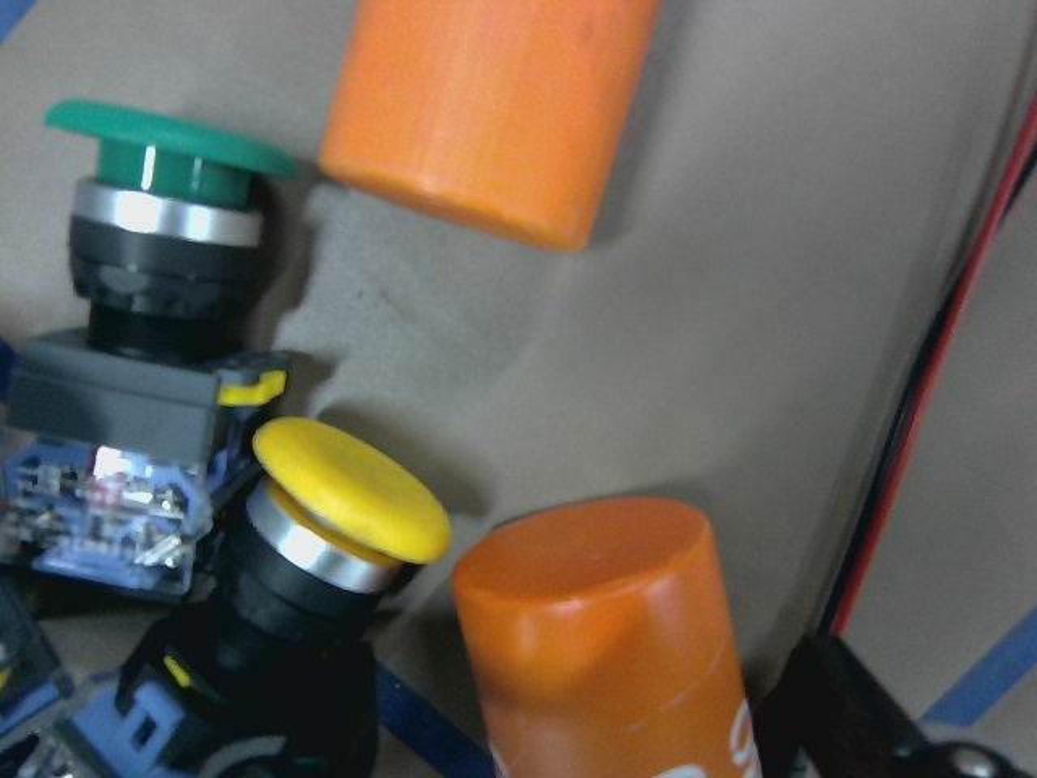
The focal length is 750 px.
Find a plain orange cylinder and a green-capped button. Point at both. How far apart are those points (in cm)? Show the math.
Plain orange cylinder: pixel (477, 114), depth ≈ 10.5 cm
Green-capped button: pixel (153, 153), depth ≈ 11.8 cm
Difference across the image ≈ 5.2 cm
Depth difference = 11.8 - 10.5 = 1.3 cm
Distance = √(difference across the image² + depth difference²) = √(5.2² + 1.3²) = 5.4 cm
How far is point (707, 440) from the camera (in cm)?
15.5
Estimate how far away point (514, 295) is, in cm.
15.1
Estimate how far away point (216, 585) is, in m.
0.12
